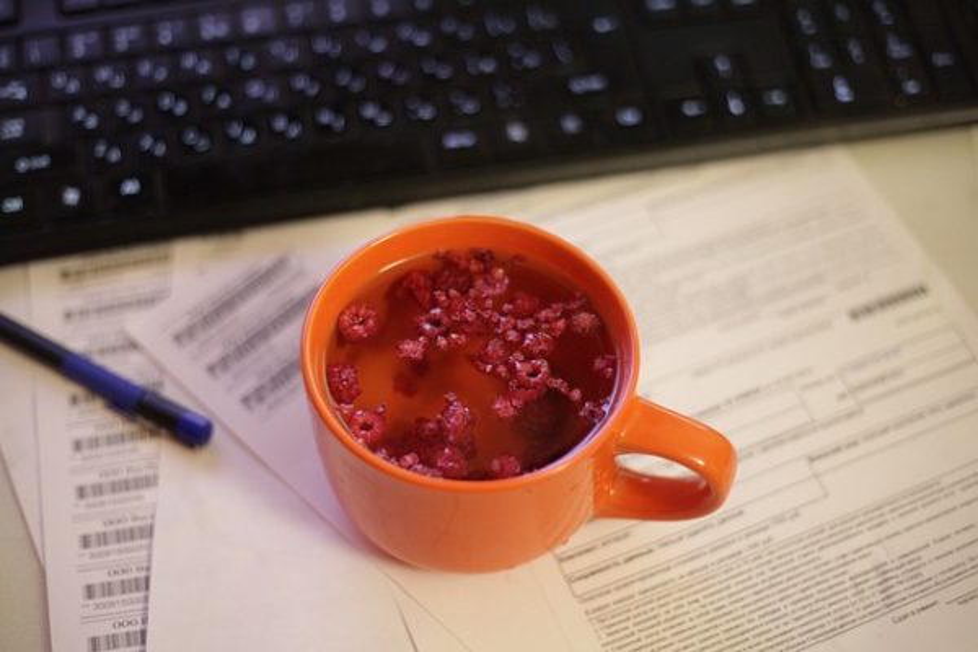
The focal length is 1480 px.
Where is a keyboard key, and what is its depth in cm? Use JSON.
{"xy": [626, 124], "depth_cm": 50.5}
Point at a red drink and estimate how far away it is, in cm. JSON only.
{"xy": [471, 367], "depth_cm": 41.4}
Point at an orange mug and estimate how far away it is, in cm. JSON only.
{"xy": [532, 494], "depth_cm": 38.0}
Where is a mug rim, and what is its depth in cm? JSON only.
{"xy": [466, 484], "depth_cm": 37.4}
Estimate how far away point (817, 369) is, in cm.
47.2
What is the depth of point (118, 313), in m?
0.483
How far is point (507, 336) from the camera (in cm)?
41.4
